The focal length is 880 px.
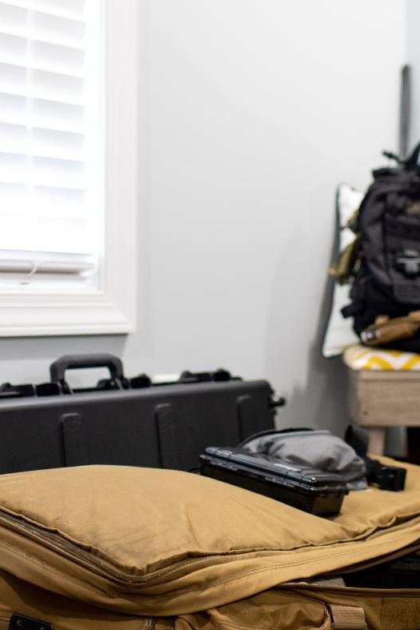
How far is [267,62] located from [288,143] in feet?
0.69

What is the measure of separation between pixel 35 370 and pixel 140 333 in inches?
11.0

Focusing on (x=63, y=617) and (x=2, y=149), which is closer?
(x=63, y=617)

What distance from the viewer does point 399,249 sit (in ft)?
6.62

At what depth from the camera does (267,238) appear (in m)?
2.19

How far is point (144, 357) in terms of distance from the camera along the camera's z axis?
1.93 metres

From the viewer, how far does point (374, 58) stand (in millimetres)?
2461

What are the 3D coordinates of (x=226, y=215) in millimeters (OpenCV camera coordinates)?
(38, -237, 2095)

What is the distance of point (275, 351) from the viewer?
2.20 metres

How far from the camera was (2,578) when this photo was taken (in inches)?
43.4

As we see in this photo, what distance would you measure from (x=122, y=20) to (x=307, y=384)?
101 cm

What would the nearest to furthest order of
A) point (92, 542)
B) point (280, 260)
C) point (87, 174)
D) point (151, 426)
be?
point (92, 542) < point (151, 426) < point (87, 174) < point (280, 260)

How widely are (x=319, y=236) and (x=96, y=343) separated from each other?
2.49ft

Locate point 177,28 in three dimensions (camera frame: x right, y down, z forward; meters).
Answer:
(-0.08, -0.66, 2.00)

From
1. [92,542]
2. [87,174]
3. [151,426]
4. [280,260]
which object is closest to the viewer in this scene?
[92,542]

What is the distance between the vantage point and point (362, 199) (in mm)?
2137

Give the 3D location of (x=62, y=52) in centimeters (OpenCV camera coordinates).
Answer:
(-31, -55, 181)

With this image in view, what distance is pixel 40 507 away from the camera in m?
1.08

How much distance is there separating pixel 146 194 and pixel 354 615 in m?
1.11

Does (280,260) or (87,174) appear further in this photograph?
(280,260)

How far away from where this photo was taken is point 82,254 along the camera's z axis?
1859mm

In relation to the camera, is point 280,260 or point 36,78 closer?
point 36,78

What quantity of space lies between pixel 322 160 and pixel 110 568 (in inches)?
61.6
